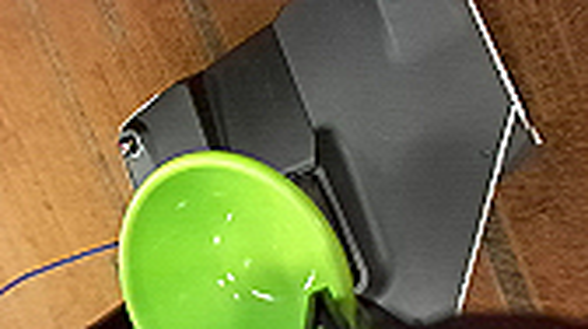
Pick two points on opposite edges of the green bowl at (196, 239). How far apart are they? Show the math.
Actual size ≈ 9.3 cm
Edges: (120, 239), (337, 239)
Size in pixels = 337 - 120 = 217 px
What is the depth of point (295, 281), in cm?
14.8
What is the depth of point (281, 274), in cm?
15.2
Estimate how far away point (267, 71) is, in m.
0.508
